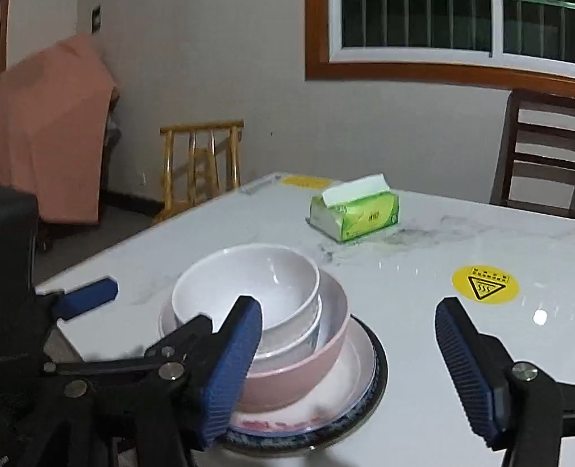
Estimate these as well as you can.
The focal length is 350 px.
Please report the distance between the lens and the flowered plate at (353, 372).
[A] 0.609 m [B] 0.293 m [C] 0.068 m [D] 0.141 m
[B]
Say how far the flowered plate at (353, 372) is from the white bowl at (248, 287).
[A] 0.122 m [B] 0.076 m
[A]
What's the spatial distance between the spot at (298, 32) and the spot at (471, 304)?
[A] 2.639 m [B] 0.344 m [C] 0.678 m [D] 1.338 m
[D]
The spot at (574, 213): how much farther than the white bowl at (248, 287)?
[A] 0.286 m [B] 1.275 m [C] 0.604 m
[C]
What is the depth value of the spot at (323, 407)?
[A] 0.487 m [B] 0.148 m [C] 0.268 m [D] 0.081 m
[C]
